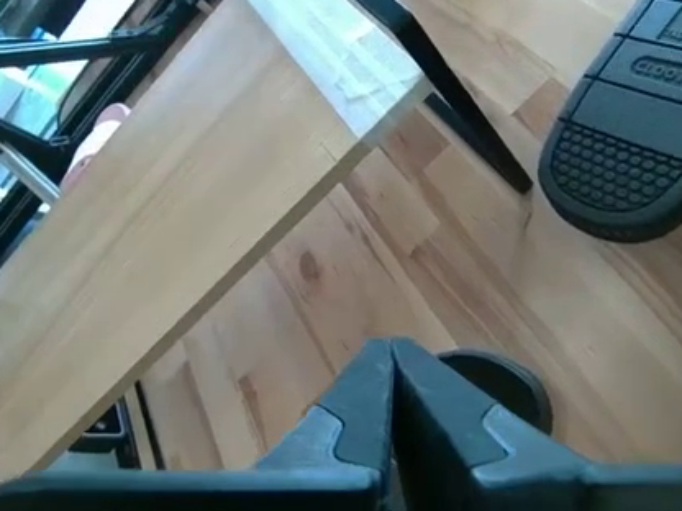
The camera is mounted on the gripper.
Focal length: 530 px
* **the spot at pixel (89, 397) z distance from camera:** 32.0cm
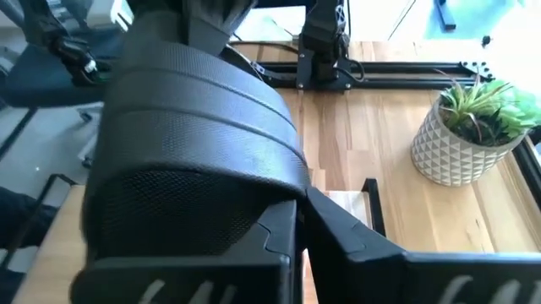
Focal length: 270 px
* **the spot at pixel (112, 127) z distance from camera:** 9.2cm
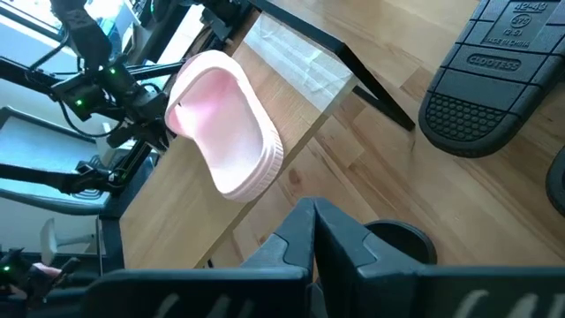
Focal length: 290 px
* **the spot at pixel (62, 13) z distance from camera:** 44.4cm
